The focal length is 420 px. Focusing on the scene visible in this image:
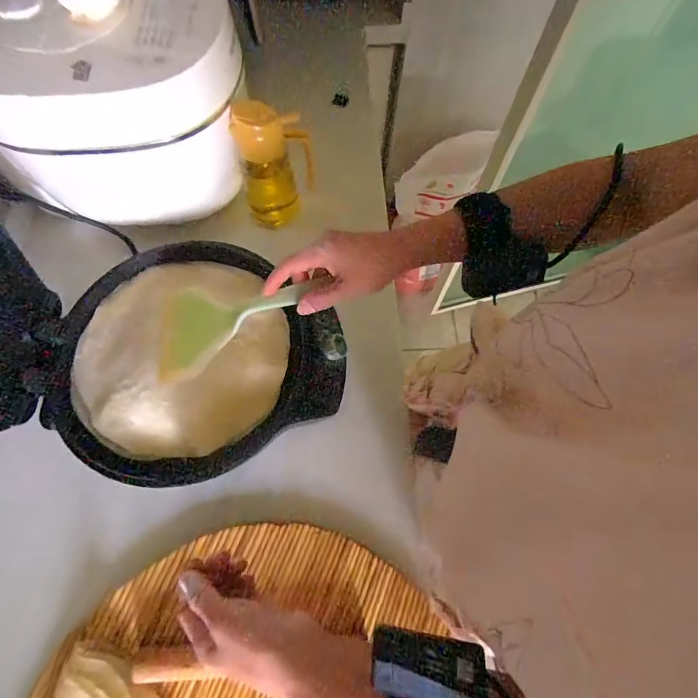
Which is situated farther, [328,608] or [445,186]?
[445,186]

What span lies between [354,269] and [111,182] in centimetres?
36.6

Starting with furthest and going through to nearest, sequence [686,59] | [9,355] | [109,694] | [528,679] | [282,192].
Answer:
[686,59], [282,192], [9,355], [109,694], [528,679]

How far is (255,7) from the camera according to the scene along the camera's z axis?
64.2 centimetres

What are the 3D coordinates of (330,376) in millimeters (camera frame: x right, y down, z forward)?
(-23, 27, 507)

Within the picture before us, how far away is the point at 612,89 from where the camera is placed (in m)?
0.75

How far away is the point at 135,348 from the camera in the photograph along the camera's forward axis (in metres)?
0.48

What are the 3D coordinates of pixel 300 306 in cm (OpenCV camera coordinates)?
(-4.9, -4.5, 40.9)

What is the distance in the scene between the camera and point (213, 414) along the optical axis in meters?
0.46

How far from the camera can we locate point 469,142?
972mm

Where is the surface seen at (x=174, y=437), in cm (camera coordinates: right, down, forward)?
(-18.4, 8.8, 45.0)

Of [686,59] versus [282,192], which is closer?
[282,192]

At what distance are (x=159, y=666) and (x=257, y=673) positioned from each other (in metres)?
0.17

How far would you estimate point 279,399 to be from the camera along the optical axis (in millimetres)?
490

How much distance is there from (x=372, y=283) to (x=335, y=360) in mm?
147

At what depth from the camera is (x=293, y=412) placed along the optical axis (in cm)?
49.2

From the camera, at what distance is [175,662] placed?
1.372 feet

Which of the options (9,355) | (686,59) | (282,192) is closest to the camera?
(9,355)

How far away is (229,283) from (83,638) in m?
0.37

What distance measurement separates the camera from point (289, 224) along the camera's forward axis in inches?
24.94

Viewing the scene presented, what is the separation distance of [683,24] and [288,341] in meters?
0.81

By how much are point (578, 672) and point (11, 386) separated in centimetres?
52.6

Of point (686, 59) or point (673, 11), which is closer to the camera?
point (673, 11)
